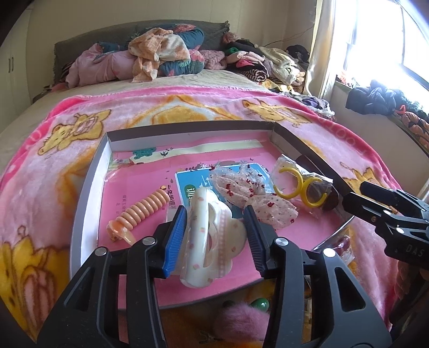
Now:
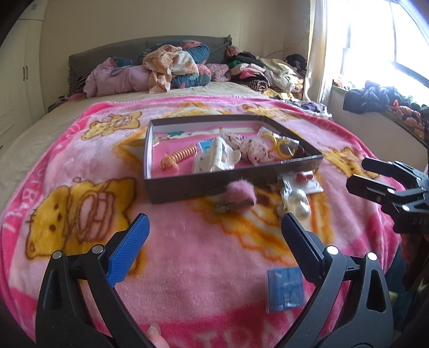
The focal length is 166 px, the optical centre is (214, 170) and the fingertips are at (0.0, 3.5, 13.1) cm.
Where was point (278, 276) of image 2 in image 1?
out of view
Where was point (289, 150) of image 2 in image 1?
[319, 194]
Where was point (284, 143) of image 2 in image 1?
[313, 183]
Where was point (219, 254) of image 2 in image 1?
out of view
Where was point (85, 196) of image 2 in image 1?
[24, 276]
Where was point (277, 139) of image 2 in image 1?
[304, 176]
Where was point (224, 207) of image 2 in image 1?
[215, 342]
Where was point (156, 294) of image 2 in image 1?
out of view
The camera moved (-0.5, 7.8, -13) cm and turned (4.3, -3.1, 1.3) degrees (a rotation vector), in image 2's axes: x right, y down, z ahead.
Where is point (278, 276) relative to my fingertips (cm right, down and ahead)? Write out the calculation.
In image 1: out of view, so can't triangulate
Depth ≈ 11.1 cm
Right of the camera ≈ 5.4 cm
Down from the camera ≈ 9.0 cm
From the fingertips = (right, down, depth) - fingertips = (5.4, 9.0, 11.1) - (0.0, 3.5, 13.1) = (5.4, 5.5, -2.0) cm
Would closing now pinch that exact spot? no
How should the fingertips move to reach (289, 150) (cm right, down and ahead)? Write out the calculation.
In image 1: (319, 194)
Lens distortion: too large to triangulate
Depth ≈ 29.2 cm
Right of the camera ≈ 14.4 cm
Down from the camera ≈ -3.9 cm
From the fingertips = (right, down, depth) - fingertips = (14.4, -3.9, 29.2) - (0.0, 3.5, 13.1) = (14.4, -7.4, 16.1) cm
Would closing now pinch that exact spot? no
